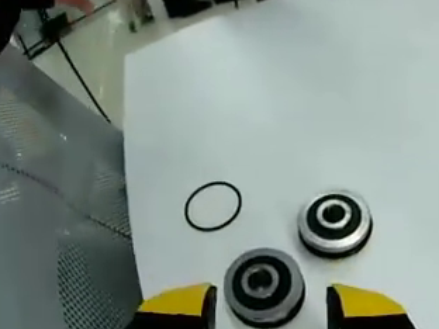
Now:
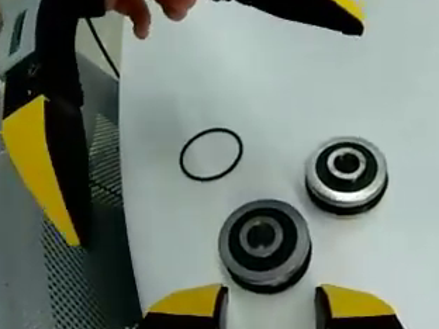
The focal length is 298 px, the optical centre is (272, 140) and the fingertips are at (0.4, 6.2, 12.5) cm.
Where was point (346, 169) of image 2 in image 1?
[334, 219]
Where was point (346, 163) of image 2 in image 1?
[333, 214]
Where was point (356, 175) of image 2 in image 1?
[343, 223]
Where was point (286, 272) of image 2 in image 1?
[283, 309]
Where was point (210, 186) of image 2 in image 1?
[213, 236]
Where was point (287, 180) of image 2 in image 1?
[282, 230]
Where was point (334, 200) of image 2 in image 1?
[324, 247]
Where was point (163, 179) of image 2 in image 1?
[170, 227]
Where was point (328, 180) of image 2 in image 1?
[318, 230]
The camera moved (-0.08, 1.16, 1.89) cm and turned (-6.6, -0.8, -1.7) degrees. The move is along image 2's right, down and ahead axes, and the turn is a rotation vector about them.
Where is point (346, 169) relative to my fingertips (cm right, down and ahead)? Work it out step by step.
In image 1: (334, 219)
Lens distortion: too large to triangulate
Estimated depth: about 14.3 cm
Right of the camera = (x - centre x) * depth / focal length = (346 - 272) * 14.3 / 298 = 3.6 cm
Down from the camera = (y - centre y) * depth / focal length = (169 - 140) * 14.3 / 298 = 1.4 cm
Offset = (right, down, depth) - fingertips = (3.6, 1.4, 14.3) - (0.4, 6.2, 12.5) = (3.2, -4.8, 1.8) cm
Between the fingers? no
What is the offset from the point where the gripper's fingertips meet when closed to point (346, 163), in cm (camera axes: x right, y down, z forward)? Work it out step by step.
In image 1: (333, 214)
Lens distortion: too large to triangulate
Estimated depth: about 14.5 cm
Right of the camera = (x - centre x) * depth / focal length = (346 - 272) * 14.5 / 298 = 3.6 cm
Down from the camera = (y - centre y) * depth / focal length = (163 - 140) * 14.5 / 298 = 1.1 cm
Offset = (right, down, depth) - fingertips = (3.6, 1.1, 14.5) - (0.4, 6.2, 12.5) = (3.2, -5.1, 2.0) cm
Between the fingers? no
